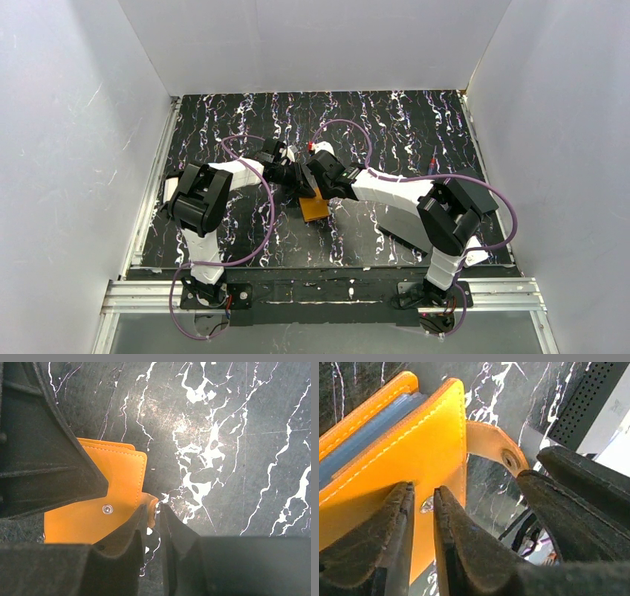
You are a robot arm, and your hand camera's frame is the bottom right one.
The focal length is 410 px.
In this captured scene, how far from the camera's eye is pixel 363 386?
0.406ft

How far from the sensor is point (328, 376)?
0.357ft

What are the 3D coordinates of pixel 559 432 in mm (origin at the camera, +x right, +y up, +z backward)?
(70, 39, -348)

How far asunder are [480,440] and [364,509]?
61 millimetres

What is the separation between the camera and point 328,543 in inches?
4.85

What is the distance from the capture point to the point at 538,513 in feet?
0.54

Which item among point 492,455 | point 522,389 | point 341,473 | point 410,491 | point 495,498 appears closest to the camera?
point 341,473

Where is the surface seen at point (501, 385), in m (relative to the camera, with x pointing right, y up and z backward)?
(0.014, 0.048, -0.211)

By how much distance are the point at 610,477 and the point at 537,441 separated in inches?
7.16

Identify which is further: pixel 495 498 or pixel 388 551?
pixel 495 498

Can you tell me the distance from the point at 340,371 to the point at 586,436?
26.7 centimetres

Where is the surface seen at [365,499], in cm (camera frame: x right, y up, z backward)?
(-3.4, -0.7, -12.7)

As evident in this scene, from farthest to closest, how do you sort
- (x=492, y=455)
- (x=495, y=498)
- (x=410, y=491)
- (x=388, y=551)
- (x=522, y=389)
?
(x=495, y=498) → (x=522, y=389) → (x=492, y=455) → (x=410, y=491) → (x=388, y=551)

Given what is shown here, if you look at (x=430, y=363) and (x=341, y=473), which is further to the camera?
(x=430, y=363)

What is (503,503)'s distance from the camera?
1.171 feet

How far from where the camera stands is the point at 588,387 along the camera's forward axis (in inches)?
13.21

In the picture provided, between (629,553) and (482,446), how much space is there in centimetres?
6.8

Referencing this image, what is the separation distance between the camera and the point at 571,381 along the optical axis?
1.039 ft

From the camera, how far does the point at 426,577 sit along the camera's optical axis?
0.29m

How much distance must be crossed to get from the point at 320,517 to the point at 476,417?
11.3cm

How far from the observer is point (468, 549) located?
8.8cm

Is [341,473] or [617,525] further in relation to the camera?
[617,525]

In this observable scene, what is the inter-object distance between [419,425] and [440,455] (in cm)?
2.4
